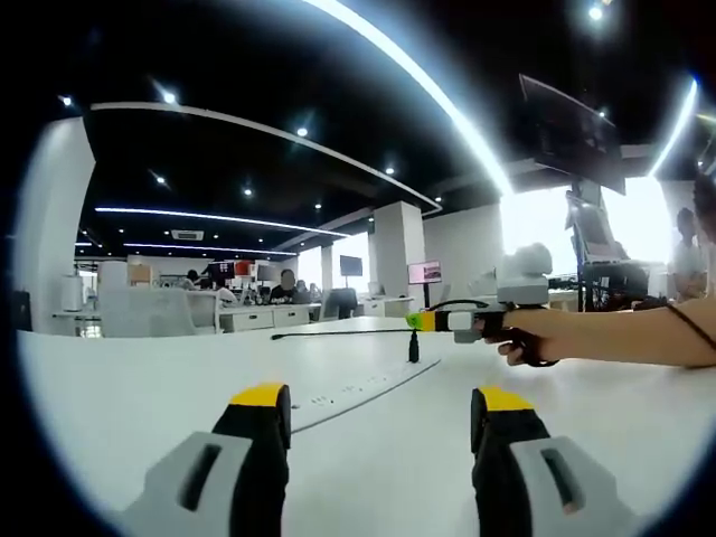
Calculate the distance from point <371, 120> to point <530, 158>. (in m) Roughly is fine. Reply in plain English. Best guess: 2.6 m.
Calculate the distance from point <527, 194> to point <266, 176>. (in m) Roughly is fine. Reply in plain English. Best guess: 4.9 m.
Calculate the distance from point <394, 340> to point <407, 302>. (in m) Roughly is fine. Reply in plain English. Best guess: 3.4 m.
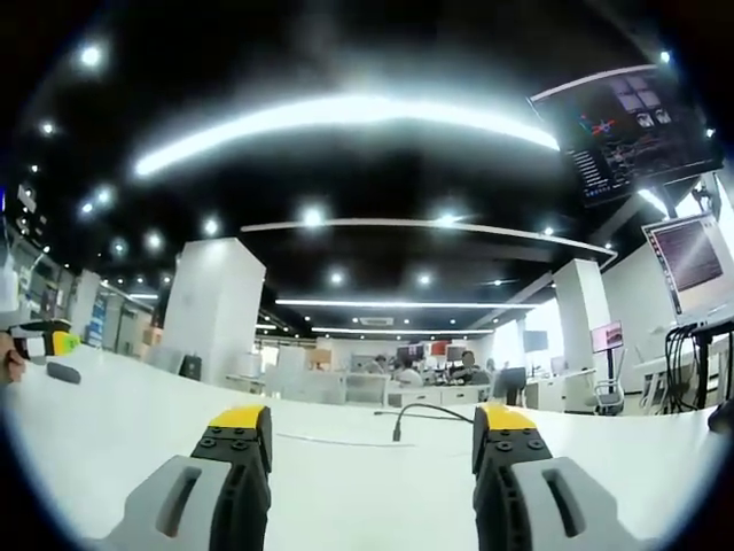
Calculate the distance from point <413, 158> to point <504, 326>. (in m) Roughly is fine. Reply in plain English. Best guess: 5.1 m.
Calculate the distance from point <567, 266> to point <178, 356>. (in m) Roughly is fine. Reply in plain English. Best guess: 5.1 m.
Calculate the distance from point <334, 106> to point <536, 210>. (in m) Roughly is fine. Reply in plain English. Best guess: 2.8 m.
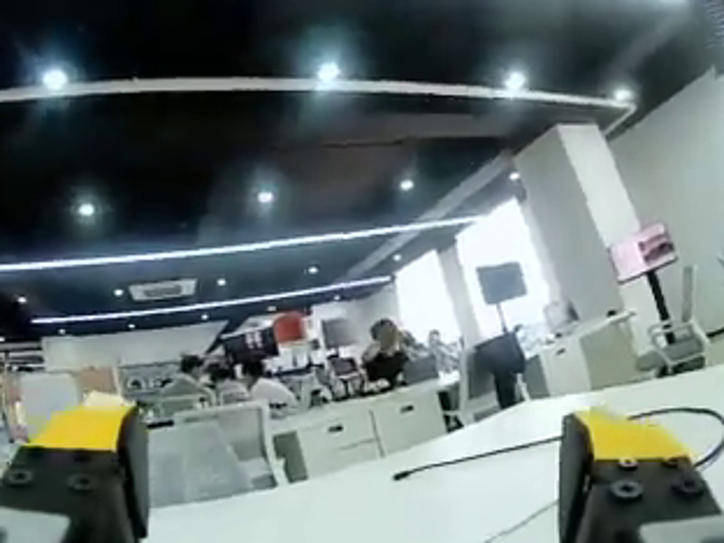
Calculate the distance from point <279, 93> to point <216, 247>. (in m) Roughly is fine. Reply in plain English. Best guess: 2.5 m.
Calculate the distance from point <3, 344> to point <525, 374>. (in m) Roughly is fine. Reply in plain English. Best guess: 6.0 m.
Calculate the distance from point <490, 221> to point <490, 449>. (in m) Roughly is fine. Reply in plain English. Best guess: 6.1 m.
